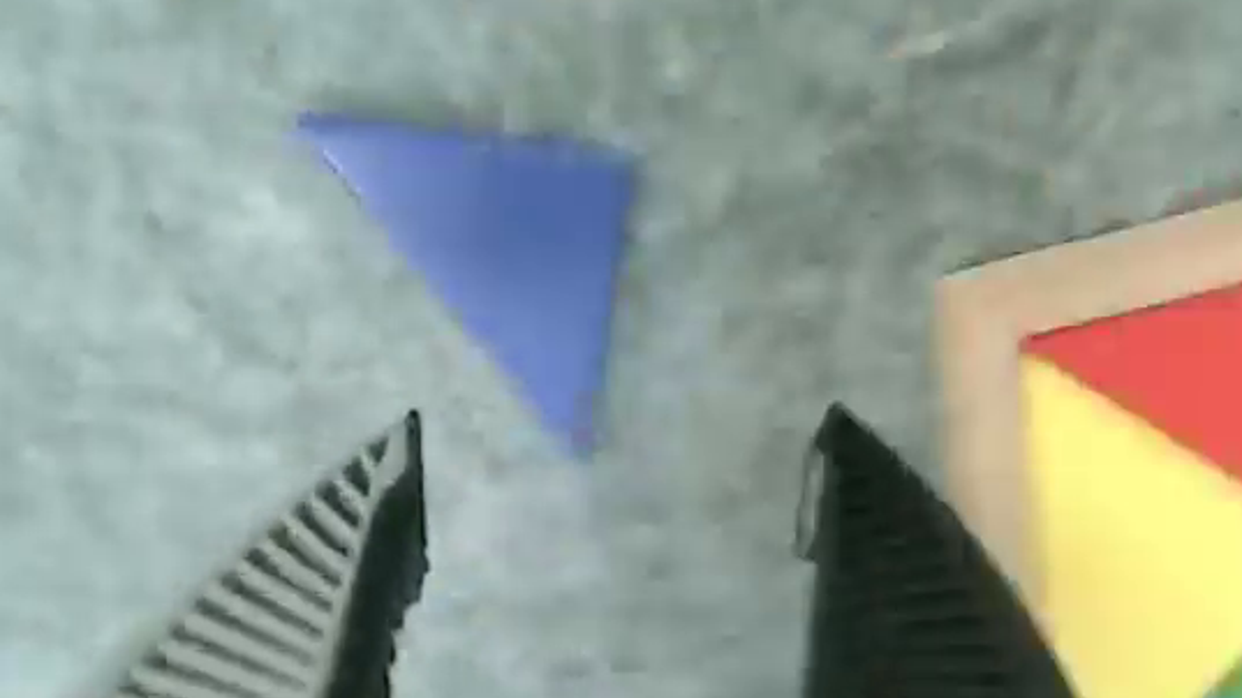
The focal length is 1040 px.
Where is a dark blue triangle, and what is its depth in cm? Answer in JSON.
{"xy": [503, 236], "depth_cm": 15.7}
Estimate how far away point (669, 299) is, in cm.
16.2
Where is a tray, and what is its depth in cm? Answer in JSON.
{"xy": [981, 389], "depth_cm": 15.9}
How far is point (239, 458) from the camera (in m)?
0.17
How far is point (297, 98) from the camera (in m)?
0.15
